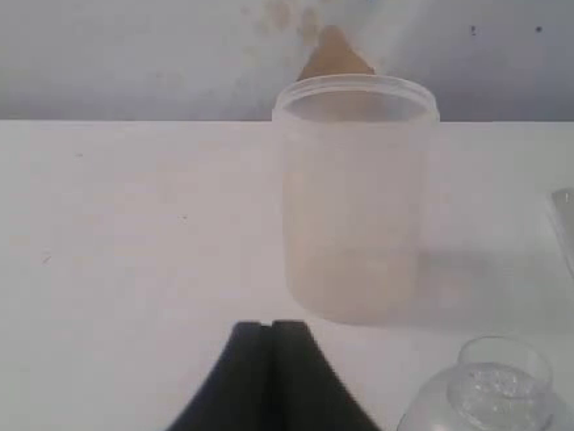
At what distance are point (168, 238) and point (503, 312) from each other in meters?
0.25

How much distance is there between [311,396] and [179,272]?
1.286 feet

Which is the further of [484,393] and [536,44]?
[536,44]

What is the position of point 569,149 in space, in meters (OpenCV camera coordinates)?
(0.273, -0.065, 0.641)

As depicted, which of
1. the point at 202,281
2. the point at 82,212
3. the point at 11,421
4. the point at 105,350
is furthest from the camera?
the point at 82,212

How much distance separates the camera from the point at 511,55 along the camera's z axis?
2.385 feet

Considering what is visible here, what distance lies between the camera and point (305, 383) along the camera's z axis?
93mm

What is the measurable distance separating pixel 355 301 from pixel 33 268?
24.1cm

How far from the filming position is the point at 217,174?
61.2 cm

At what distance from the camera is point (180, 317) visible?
16.86 inches

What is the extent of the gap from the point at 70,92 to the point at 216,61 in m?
0.18

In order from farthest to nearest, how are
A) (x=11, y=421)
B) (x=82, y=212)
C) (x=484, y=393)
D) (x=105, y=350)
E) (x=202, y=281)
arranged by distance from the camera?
(x=82, y=212), (x=202, y=281), (x=105, y=350), (x=11, y=421), (x=484, y=393)

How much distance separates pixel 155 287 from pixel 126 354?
2.65 inches

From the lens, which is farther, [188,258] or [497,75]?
[497,75]

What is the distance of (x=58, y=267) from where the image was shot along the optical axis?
1.573ft

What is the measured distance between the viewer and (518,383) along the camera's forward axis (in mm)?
290

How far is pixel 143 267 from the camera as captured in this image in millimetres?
477

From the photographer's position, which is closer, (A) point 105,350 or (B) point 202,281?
(A) point 105,350

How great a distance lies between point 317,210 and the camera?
37.8 cm

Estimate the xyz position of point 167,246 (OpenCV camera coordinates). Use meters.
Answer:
(-0.093, 0.024, 0.501)

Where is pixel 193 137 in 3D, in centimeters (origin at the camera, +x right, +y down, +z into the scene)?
(-10.1, -8.4, 69.1)

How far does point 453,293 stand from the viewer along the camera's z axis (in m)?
0.44

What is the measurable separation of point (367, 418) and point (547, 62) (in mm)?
730
